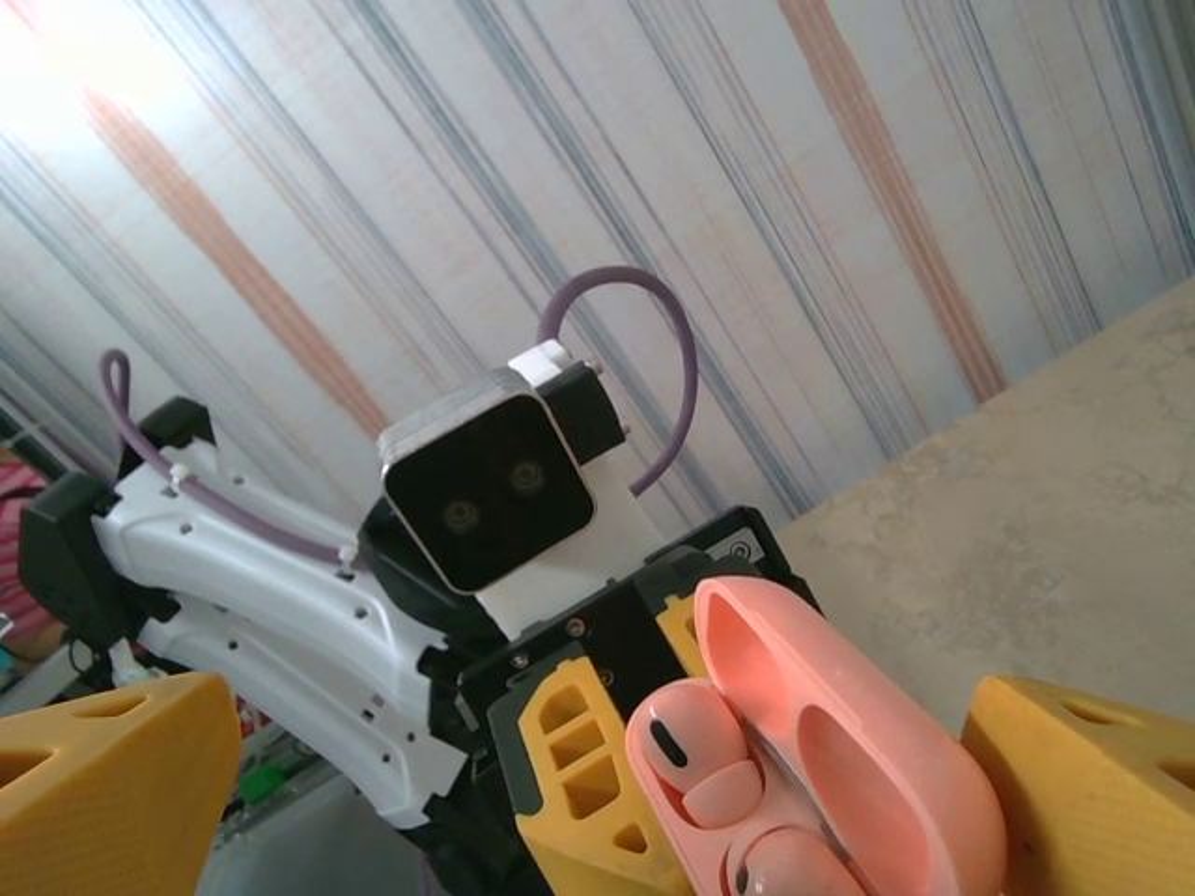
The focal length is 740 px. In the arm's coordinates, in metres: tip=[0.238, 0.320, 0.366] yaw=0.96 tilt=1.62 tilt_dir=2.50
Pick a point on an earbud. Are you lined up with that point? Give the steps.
Earbud: at (695, 745)
Going straight down, the gripper lands at: (699, 830)
Error right in the picture ≈ 0.004 m
Error up in the picture ≈ 0.009 m
Picture right, in the arm's axes = (cos(yaw), sin(yaw)) = (cos(0.96), sin(0.96)) = (0.574, 0.819)
Picture up, in the arm's axes = (-sin(yaw), cos(yaw)) = (-0.819, 0.574)
Move = error right * picture right + error up * picture up = 0.004 * (0.574, 0.819) + 0.009 * (-0.819, 0.574) = (-0.005, 0.008) m
New position = tip + move = (0.238, 0.320) + (-0.005, 0.008) = (0.233, 0.328) m
Length of the move = sqrt((-0.005)^2 + 0.008^2) = 0.009 m
Lined up (within 0.02 m)? 0.009 < 0.02, so yes
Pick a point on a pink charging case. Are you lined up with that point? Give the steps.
Pink charging case: at (861, 773)
Going straight down, the gripper lands at: (699, 830)
Error right in the picture ≈ 0.025 m
Error up in the picture ≈ -0.006 m (as if seen from straight overhead; perspective puts the point's pixel above the landing spot)
Picture right, in the arm's axes = (cos(yaw), sin(yaw)) = (cos(0.96), sin(0.96)) = (0.574, 0.819)
Picture up, in the arm's axes = (-sin(yaw), cos(yaw)) = (-0.819, 0.574)
Move = error right * picture right + error up * picture up = 0.025 * (0.574, 0.819) + (-0.006) * (-0.819, 0.574) = (0.019, 0.017) m
New position = tip + move = (0.238, 0.320) + (0.019, 0.017) = (0.257, 0.337) m
Length of the move = sqrt(0.019^2 + 0.017^2) = 0.025 m
Lined up (within 0.02 m)? 0.025 >= 0.02, so no
